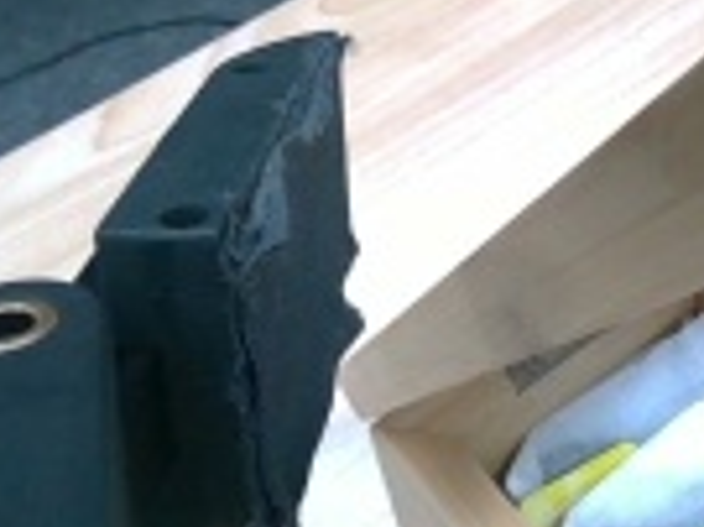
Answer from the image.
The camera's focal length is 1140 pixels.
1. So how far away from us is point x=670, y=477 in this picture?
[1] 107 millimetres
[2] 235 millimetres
2
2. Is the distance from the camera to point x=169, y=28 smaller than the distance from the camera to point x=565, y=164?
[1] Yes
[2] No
2
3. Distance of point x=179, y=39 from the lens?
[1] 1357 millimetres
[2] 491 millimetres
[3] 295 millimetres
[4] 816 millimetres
1
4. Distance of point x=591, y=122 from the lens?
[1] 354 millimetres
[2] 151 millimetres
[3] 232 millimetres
1
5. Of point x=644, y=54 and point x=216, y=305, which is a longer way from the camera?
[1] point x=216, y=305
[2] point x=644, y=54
2
